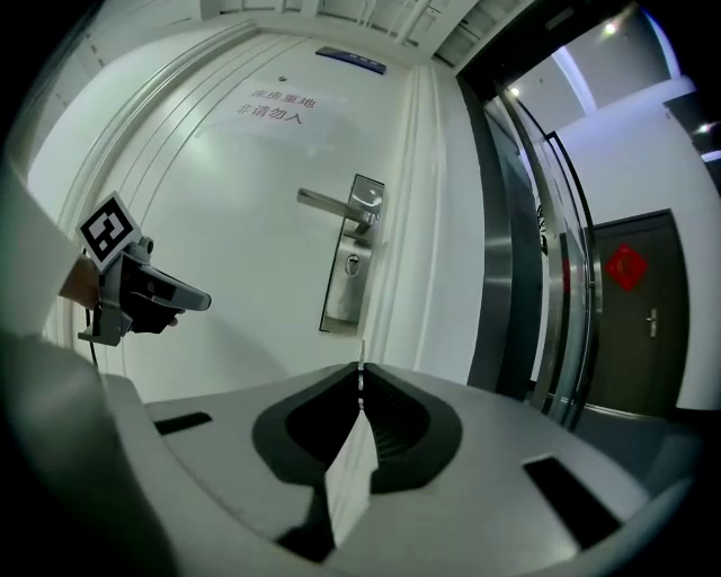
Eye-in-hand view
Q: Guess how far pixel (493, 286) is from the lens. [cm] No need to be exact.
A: 37 centimeters or so.
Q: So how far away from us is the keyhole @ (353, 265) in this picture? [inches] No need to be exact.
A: 12 inches or so.
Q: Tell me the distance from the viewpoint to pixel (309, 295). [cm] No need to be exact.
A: Looks like 30 centimeters.
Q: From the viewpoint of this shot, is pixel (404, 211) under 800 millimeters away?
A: yes
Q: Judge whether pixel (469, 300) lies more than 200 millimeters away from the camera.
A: yes
